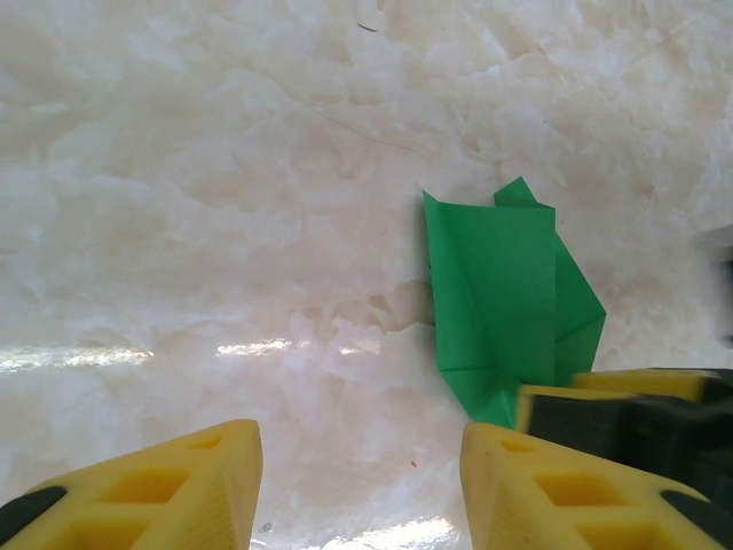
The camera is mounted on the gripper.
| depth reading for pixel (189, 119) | 21.4 cm. |
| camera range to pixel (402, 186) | 25.3 cm. |
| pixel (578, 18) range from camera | 32.1 cm. |
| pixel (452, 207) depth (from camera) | 24.6 cm. |
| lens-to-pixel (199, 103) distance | 21.6 cm. |
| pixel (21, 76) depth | 19.1 cm. |
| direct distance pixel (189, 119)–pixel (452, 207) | 14.1 cm. |
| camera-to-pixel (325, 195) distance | 23.5 cm. |
